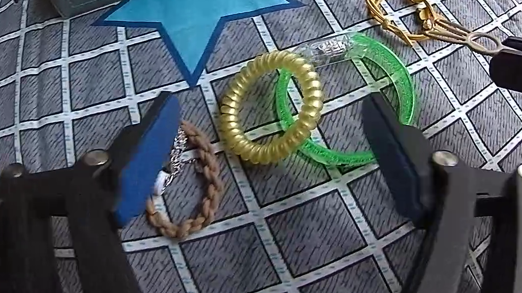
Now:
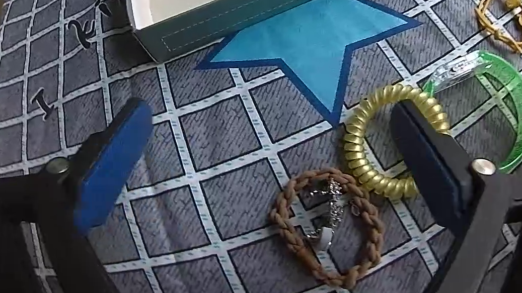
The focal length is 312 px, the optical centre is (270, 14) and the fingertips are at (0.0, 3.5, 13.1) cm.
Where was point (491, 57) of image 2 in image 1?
[375, 45]
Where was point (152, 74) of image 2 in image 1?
[58, 26]
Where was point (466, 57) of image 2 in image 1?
[342, 41]
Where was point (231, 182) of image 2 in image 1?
[96, 124]
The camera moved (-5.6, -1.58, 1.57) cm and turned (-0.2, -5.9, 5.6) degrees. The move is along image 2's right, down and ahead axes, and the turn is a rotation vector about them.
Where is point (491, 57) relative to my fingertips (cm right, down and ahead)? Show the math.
Match in image 1: (375, 45)
Lens distortion: too large to triangulate
Estimated depth: about 14.9 cm
Right of the camera: about 13.0 cm
Down from the camera: about 2.5 cm
Offset = (right, down, depth) - fingertips = (13.0, 2.5, 14.9) - (0.0, 3.5, 13.1) = (13.0, -1.0, 1.8) cm
Between the fingers? no
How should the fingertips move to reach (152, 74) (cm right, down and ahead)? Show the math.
Match in image 1: (58, 26)
Lens distortion: too large to triangulate
Estimated depth: about 18.6 cm
Right of the camera: about -7.5 cm
Down from the camera: about 3.8 cm
Offset = (right, down, depth) - fingertips = (-7.5, 3.8, 18.6) - (0.0, 3.5, 13.1) = (-7.5, 0.3, 5.5) cm
Between the fingers? no
